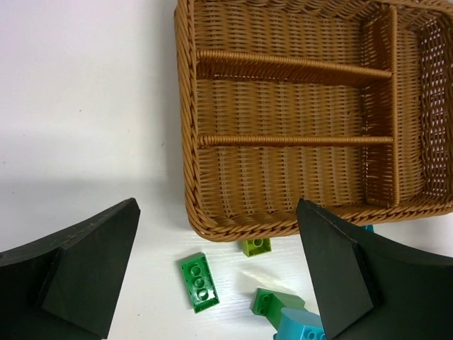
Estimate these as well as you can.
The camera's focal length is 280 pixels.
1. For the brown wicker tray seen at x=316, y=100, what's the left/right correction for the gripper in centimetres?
Right by 12.8 cm.
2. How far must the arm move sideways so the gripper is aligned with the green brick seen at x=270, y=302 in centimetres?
Right by 5.9 cm.
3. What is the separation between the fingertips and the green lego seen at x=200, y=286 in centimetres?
21.8 cm.
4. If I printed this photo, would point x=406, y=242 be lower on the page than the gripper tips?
Yes.
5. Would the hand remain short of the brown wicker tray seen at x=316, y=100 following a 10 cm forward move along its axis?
Yes.
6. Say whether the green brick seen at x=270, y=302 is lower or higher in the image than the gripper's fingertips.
Lower.
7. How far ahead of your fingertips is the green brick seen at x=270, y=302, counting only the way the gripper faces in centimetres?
1.6 cm.
